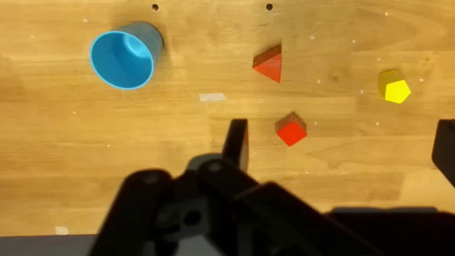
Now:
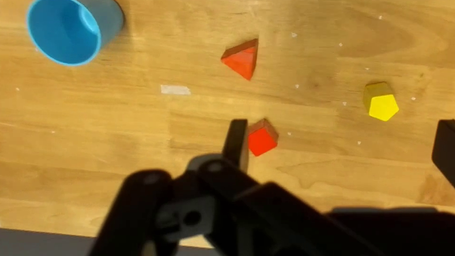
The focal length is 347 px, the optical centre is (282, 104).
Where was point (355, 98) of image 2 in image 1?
[370, 86]
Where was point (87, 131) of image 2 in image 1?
[138, 141]
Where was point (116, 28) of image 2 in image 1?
[159, 51]
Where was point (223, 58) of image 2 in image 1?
[253, 65]
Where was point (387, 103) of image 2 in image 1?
[400, 88]
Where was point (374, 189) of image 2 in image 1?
[394, 162]
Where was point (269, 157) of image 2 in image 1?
[300, 145]
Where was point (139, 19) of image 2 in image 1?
[175, 40]
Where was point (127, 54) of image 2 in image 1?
[167, 71]
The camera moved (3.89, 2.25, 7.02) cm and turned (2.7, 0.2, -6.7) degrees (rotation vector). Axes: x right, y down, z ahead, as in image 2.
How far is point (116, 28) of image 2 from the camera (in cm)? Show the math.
Same point in image 1: (159, 51)
Lens distortion: small
Corrected for the turn = (159, 51) rotated by (-2.7, -0.2, 6.7) degrees = (165, 54)
Parallax in x = 165 - 116 = 49 px
Pixels from centre = 165 - 282 = -117 px
Depth = (focal length × move right - pixels from centre × move ahead) / parallax = (347 × 3.89 - (-117) × 7.02) / 49 = (1349.83 - (-821.34)) / 49 = 2171.17 / 49 = 44.3 cm
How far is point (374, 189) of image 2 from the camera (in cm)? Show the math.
Same point in image 1: (394, 162)
Lens distortion: small
Corrected for the turn = (394, 162) rotated by (-2.7, -0.2, 6.7) degrees = (385, 192)
Parallax in x = 385 - 374 = 11 px
Pixels from centre = 385 - 282 = 103 px
Depth = (focal length × move right - pixels from centre × move ahead) / parallax = (347 × 3.89 - 103 × 7.02) / 11 = (1349.83 - 723.06) / 11 = 626.77 / 11 = 57.0 cm
